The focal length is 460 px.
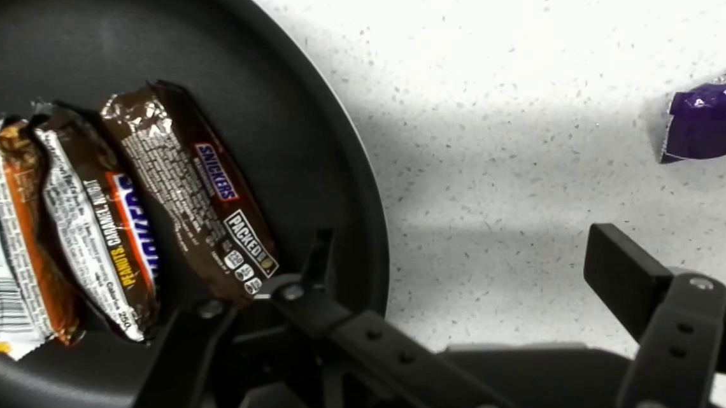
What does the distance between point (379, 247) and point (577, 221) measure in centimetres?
13.0

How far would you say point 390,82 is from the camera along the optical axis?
225mm

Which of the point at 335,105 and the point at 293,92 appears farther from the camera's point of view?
the point at 293,92

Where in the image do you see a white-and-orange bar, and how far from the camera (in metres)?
[0, 222], 0.216 metres

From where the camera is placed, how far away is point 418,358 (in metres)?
0.083

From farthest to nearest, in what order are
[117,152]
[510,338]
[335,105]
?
[510,338] > [117,152] > [335,105]

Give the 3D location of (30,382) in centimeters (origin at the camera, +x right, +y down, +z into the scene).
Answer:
(-18.7, 10.1, 26.9)

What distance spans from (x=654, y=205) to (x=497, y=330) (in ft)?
0.371

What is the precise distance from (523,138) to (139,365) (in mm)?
250

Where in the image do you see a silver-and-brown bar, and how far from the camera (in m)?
(95, 222), 0.228 m

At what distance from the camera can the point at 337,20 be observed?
214 millimetres

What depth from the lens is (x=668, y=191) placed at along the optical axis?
0.817ft

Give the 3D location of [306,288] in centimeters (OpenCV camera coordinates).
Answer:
(-1.4, 2.1, 11.6)

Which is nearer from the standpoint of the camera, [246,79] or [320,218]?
[246,79]

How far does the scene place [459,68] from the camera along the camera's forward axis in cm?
22.3

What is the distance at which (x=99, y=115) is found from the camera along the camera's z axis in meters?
0.225

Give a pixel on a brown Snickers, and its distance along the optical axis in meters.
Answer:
(178,179), 0.208 meters

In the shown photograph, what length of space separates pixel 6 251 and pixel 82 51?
0.099 m

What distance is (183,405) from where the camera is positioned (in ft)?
0.262

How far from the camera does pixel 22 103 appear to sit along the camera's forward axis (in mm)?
223
